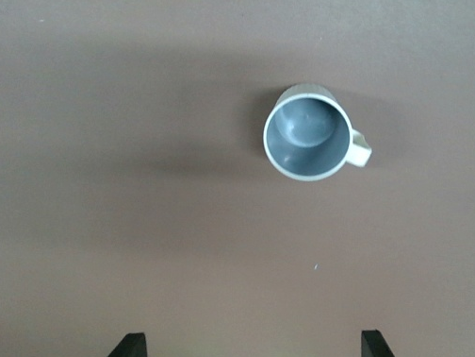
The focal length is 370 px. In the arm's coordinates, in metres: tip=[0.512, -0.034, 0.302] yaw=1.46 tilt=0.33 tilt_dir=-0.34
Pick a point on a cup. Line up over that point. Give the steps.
Cup: pixel (309, 138)
Spot straight below the gripper: (283, 167)
Offset right in the picture ~ 0.026 m
Offset up in the picture ~ 0.011 m
Picture right, in the arm's axes = (cos(yaw), sin(yaw)) = (cos(1.46), sin(1.46)) = (0.111, 0.994)
Picture up, in the arm's axes = (-sin(yaw), cos(yaw)) = (-0.994, 0.111)
Move = offset right * picture right + offset up * picture up = 0.026 * (0.111, 0.994) + 0.011 * (-0.994, 0.111) = (-0.008, 0.027) m
New position = tip + move = (0.512, -0.034) + (-0.008, 0.027) = (0.504, -0.007) m
Length of the move = sqrt((-0.008)**2 + 0.027**2) = 0.028 m
Lined up before the move (within 0.02 m)? 0.028 >= 0.02, so no
